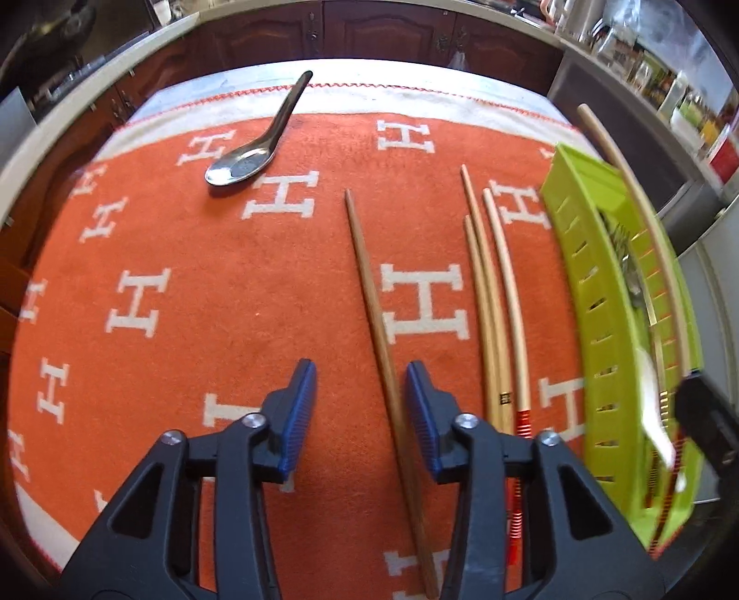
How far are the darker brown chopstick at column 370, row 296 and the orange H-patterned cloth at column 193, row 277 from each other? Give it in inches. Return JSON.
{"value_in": 4.0}

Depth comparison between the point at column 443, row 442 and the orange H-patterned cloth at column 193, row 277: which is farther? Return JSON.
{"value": "orange H-patterned cloth at column 193, row 277"}

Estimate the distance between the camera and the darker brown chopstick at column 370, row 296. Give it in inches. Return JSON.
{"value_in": 5.6}

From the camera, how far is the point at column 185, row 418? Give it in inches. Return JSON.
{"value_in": 4.4}

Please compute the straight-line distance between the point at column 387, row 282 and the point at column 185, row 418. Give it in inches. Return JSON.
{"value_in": 5.0}

